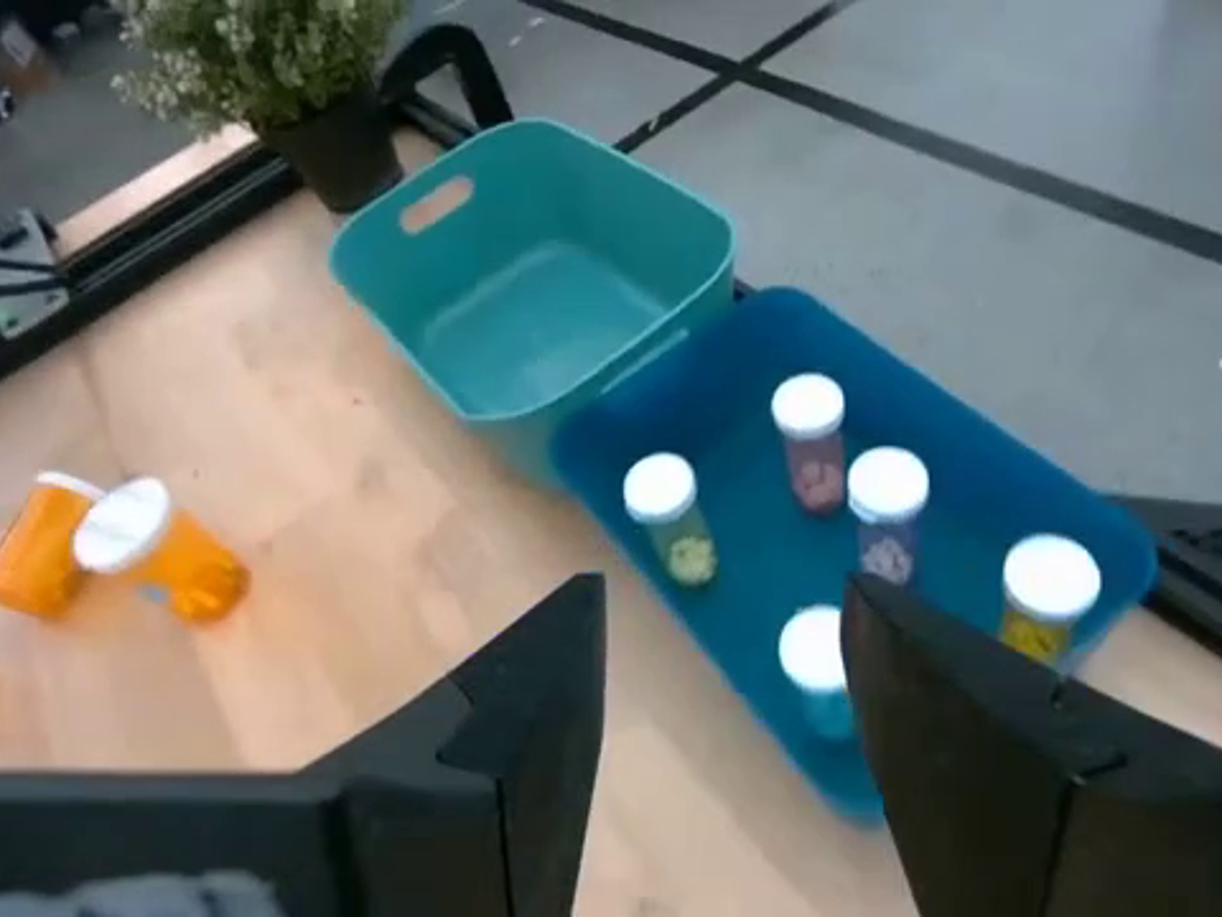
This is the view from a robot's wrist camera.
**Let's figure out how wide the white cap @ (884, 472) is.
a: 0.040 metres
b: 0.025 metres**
b

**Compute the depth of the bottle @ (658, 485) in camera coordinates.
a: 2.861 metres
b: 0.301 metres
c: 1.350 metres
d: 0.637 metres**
b

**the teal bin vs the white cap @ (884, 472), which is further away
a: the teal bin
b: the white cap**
a

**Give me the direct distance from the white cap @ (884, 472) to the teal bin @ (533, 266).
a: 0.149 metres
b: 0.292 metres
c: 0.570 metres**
b

